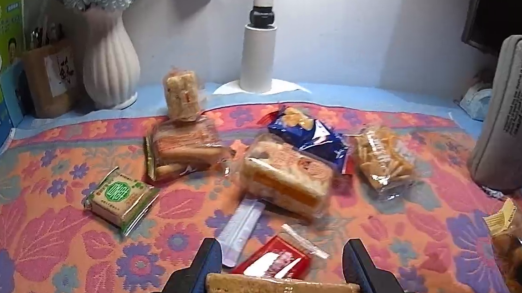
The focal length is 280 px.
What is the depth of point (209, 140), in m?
0.261
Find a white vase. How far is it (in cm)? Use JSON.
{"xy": [112, 72], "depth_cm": 32.8}
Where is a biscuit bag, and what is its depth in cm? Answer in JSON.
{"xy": [507, 240], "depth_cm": 13.3}
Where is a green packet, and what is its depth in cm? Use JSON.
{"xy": [122, 199], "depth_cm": 21.4}
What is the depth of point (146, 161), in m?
0.279
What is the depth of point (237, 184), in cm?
26.8
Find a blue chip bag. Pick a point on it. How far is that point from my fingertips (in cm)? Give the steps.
Where the fingertips would meet: pixel (276, 246), depth ~ 13.1 cm
Blue chip bag: pixel (302, 131), depth ~ 27.3 cm
Forward = object depth - fingertip depth = 27.3 - 13.1 = 14.2 cm
Right of the fingertips ~ 2.5 cm
Down from the fingertips ~ -7.5 cm
Total distance = sqrt(forward**2 + right**2 + down**2) = sqrt(14.2**2 + 2.5**2 + (-7.5)**2) = 16.3 cm
